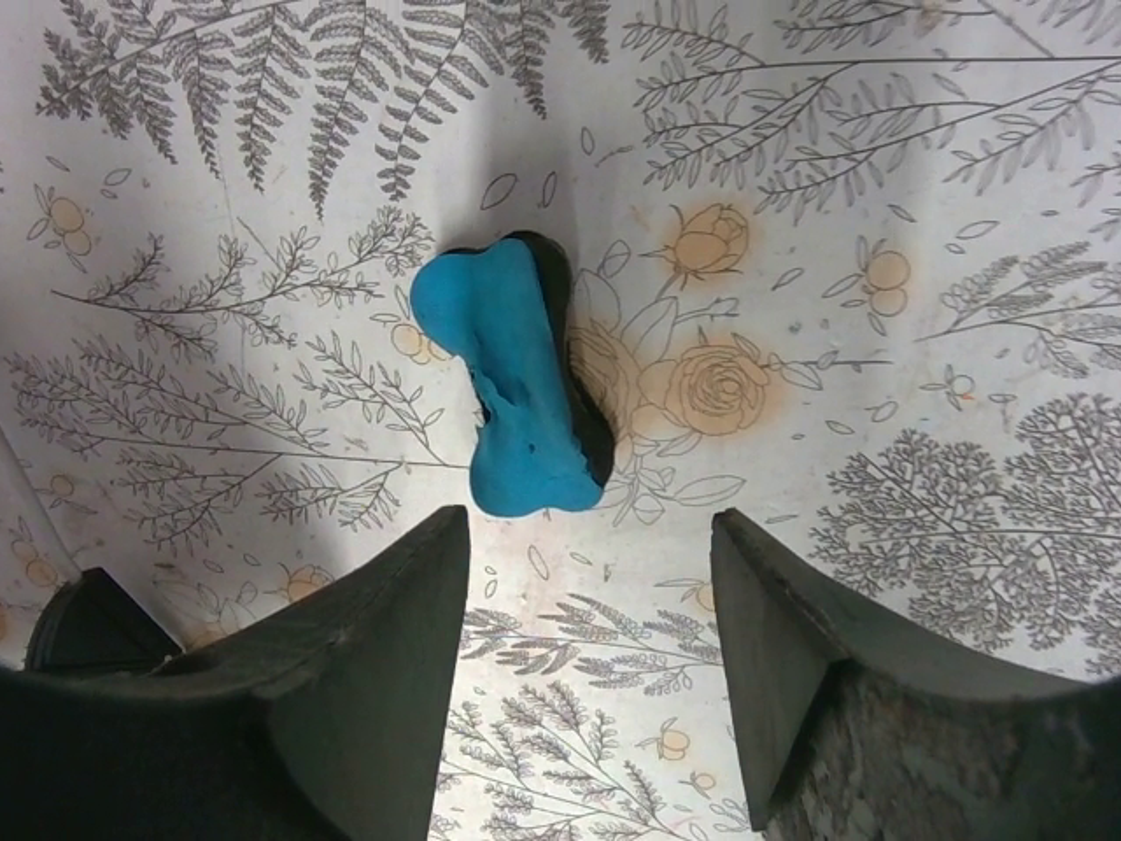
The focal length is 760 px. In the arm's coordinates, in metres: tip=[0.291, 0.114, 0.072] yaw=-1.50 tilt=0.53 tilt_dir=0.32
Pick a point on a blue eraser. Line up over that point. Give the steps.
Blue eraser: pixel (489, 296)
Where the gripper would land: (626, 404)
Gap right in the picture ≈ -0.031 m
Gap up in the picture ≈ 0.034 m
Picture right, in the arm's axes = (cos(yaw), sin(yaw)) = (cos(-1.50), sin(-1.50)) = (0.071, -0.997)
Picture up, in the arm's axes = (-sin(yaw), cos(yaw)) = (0.997, 0.071)
Move = gap right × picture right + gap up × picture up = -0.031 × (0.071, -0.997) + 0.034 × (0.997, 0.071) = (0.032, 0.033) m
Target = tip + move = (0.291, 0.114) + (0.032, 0.033) = (0.323, 0.147) m
Length of the move = √(0.032² + 0.033²) = 0.046 m
Lined up before the move (within 0.02 m)? 0.046 ≥ 0.02, so no
